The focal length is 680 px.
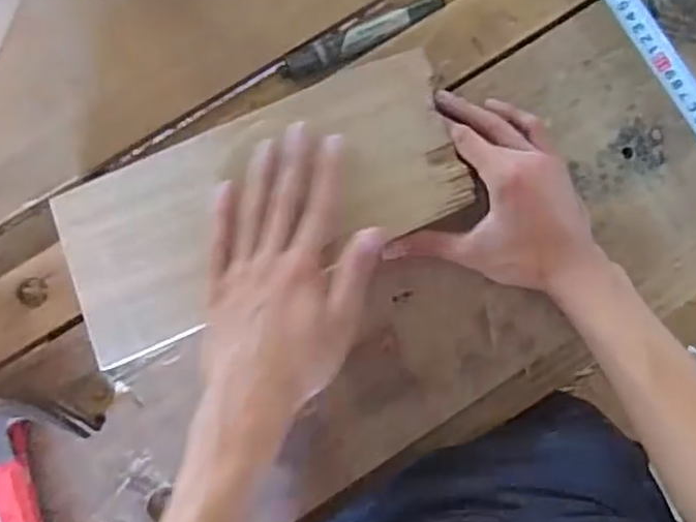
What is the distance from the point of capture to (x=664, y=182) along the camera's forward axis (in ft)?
1.611

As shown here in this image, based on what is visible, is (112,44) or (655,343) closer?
(655,343)

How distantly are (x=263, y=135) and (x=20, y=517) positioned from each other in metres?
0.306

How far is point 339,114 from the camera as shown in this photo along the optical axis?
1.506 ft

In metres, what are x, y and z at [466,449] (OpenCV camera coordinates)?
(0.085, 0.131, 0.473)

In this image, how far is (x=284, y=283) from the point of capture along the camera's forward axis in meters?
0.434

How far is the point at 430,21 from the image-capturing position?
50.3 centimetres

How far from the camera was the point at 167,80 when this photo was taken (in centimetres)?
50.9

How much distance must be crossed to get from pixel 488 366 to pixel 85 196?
307mm

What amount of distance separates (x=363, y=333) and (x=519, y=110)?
201mm

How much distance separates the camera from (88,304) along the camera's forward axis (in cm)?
47.0

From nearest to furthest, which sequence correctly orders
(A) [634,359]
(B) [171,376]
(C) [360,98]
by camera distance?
(A) [634,359] < (C) [360,98] < (B) [171,376]

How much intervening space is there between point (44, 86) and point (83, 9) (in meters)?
0.062

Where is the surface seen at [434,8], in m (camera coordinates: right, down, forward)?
(0.068, -0.194, 0.506)

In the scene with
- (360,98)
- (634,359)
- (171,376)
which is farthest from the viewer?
(171,376)

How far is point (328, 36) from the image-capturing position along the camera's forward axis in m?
0.510

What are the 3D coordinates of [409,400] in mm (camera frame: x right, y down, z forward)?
(47, 102, 503)

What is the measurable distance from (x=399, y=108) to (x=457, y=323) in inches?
6.43

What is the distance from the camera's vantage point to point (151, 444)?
1.671 feet

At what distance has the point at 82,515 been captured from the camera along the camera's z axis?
0.507 metres

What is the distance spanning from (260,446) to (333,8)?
0.324m

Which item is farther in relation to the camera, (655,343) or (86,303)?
(86,303)
